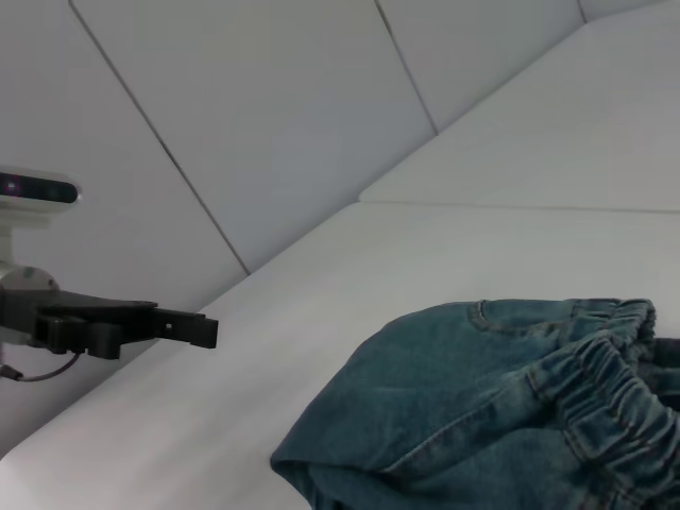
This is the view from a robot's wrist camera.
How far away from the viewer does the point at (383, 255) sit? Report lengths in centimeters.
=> Somewhere near 77.6 cm.
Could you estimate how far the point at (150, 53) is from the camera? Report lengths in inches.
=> It's about 33.6 in away.
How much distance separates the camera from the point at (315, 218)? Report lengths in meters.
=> Roughly 1.012 m from the viewpoint.
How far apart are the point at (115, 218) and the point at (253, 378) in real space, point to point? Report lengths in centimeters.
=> Around 34.2 cm, point to point.
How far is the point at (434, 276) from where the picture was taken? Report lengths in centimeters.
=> 65.7 cm.
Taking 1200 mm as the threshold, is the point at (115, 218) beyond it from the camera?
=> No
